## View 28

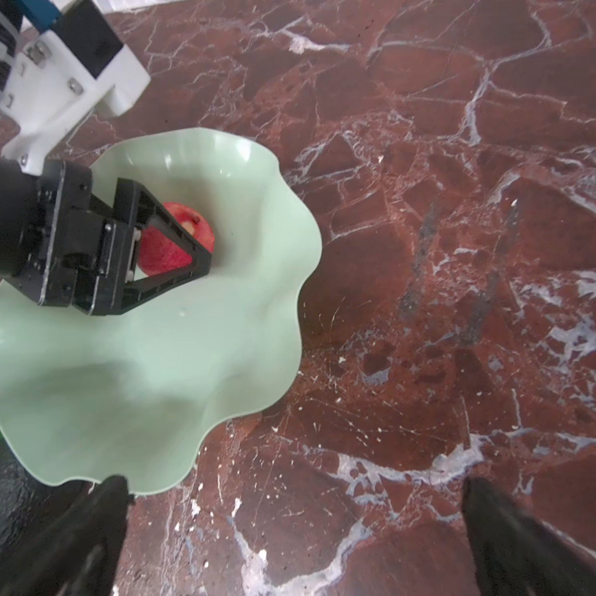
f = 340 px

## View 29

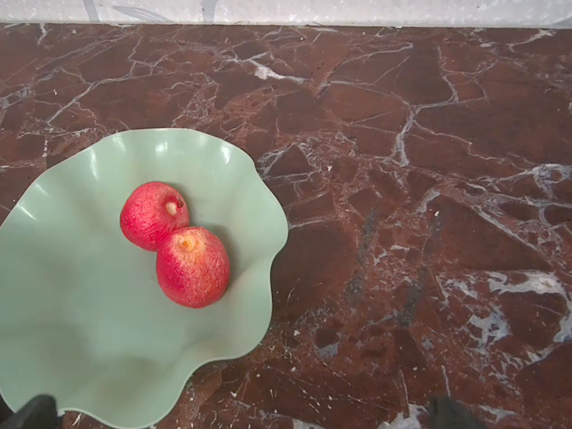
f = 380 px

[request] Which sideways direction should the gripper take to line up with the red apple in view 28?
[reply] left
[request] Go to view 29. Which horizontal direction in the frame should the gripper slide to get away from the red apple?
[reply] right
